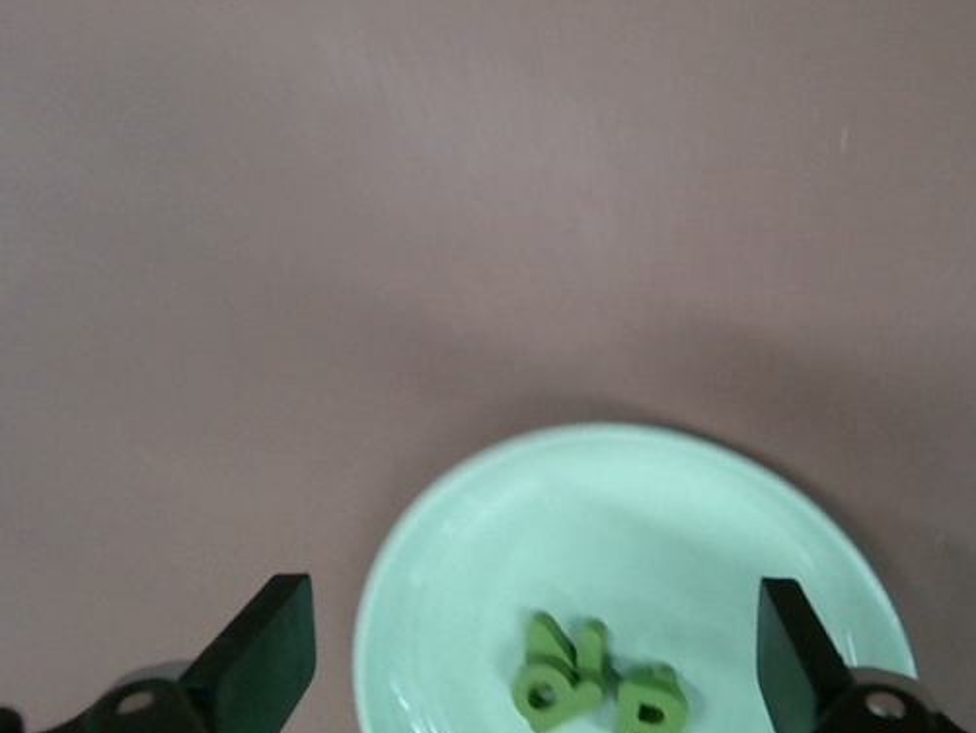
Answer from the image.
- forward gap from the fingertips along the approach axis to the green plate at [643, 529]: 0.114 metres.
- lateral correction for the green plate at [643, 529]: Right.
